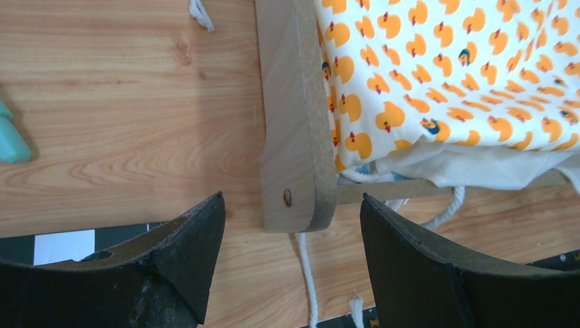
> Tell me which of the spot at pixel (x=302, y=156) and the spot at pixel (x=385, y=238) sits nearer to the lens.
The spot at pixel (x=385, y=238) is closest.
> Tell me which of the spot at pixel (x=486, y=165) and the spot at pixel (x=208, y=231) sits nearer to the lens.
The spot at pixel (x=208, y=231) is closest.
> Tell me which of the spot at pixel (x=382, y=14) and the spot at pixel (x=544, y=36) sits nearer to the lens.
The spot at pixel (x=382, y=14) is closest.
> From the camera, how far is the spot at pixel (x=219, y=211)? Give it in centimetres.
I'd say 13.6 centimeters.
> what is distance between the spot at pixel (x=219, y=211) and the spot at pixel (x=385, y=238)
Give it in centimetres.
They're about 7.4 centimeters apart.
